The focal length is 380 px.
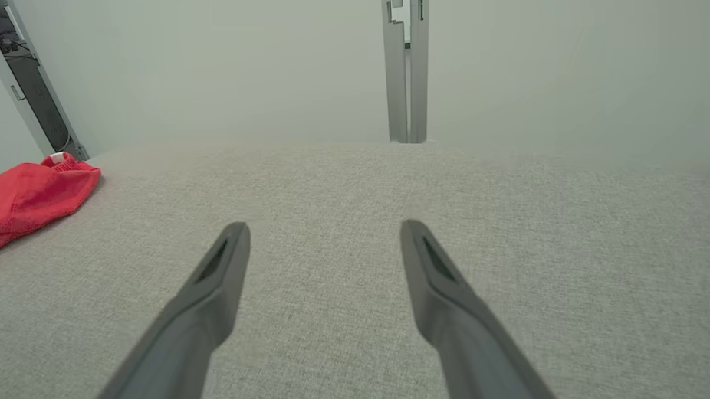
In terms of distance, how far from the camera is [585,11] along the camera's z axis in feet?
2.01

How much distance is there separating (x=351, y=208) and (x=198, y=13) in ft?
2.25

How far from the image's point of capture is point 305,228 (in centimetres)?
32.6

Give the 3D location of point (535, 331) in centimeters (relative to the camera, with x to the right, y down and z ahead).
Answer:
(10.2, 7.5, 22.6)

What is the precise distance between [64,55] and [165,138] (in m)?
0.36

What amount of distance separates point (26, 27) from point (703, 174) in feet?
4.62

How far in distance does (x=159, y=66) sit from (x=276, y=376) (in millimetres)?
902

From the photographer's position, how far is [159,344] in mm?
65

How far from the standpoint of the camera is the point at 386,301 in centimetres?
25.1

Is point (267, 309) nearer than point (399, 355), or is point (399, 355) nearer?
point (399, 355)

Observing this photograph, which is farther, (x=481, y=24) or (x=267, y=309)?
(x=481, y=24)

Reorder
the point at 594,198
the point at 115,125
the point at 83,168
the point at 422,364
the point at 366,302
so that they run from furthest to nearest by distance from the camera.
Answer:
the point at 115,125 → the point at 83,168 → the point at 594,198 → the point at 366,302 → the point at 422,364

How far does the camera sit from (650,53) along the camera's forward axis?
24.45 inches

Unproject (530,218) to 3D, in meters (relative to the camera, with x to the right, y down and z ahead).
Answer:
(0.137, 0.015, 0.314)

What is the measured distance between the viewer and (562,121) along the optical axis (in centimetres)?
70.9

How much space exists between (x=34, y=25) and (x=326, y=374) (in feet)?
4.08

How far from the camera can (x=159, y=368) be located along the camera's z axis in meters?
0.06

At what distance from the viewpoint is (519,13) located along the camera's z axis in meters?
0.64

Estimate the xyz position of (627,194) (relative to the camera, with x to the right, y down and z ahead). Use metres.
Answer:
(0.225, -0.004, 0.336)

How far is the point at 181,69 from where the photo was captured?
2.840ft

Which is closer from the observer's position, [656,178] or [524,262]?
[524,262]

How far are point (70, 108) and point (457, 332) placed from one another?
4.388ft

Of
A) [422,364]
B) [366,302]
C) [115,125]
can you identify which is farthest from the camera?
[115,125]
